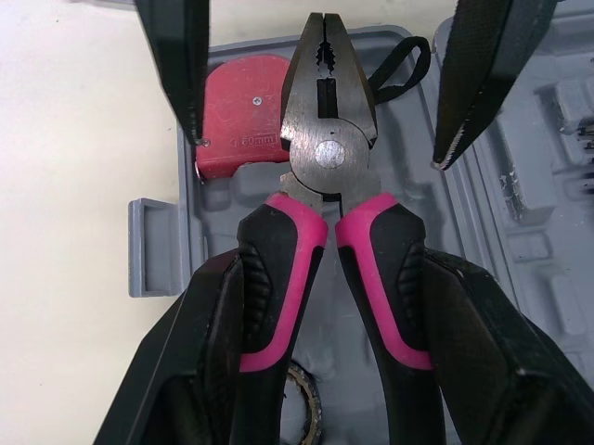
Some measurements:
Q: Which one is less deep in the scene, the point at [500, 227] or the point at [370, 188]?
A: the point at [370, 188]
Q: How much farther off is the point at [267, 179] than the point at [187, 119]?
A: 0.072 m
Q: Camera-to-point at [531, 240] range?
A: 0.159 m
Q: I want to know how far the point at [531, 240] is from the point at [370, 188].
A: 0.109 m
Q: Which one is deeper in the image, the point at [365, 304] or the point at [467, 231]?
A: the point at [467, 231]
